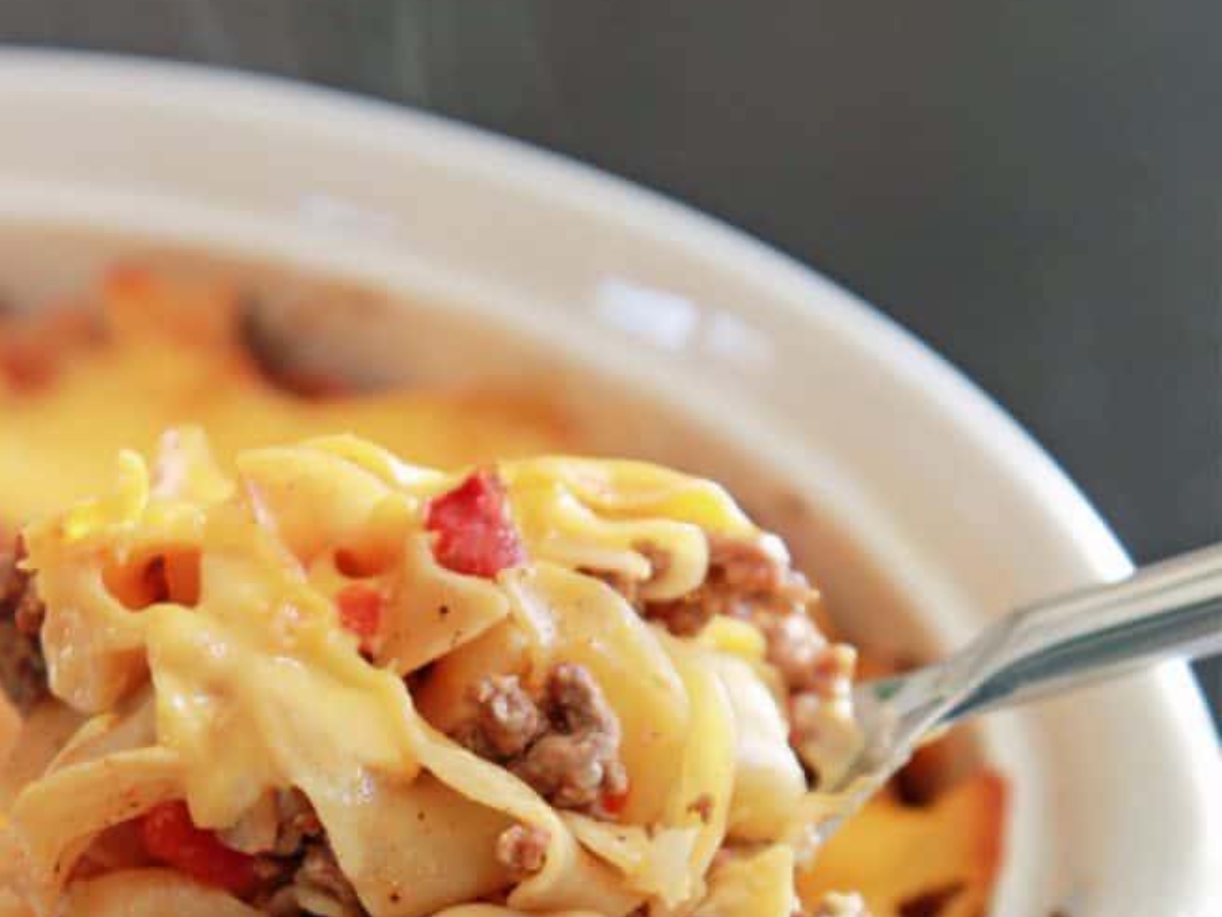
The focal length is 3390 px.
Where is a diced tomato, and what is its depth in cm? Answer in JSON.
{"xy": [194, 848], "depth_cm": 35.1}
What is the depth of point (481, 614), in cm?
34.7
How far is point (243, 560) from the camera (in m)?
0.349
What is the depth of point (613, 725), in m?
0.349
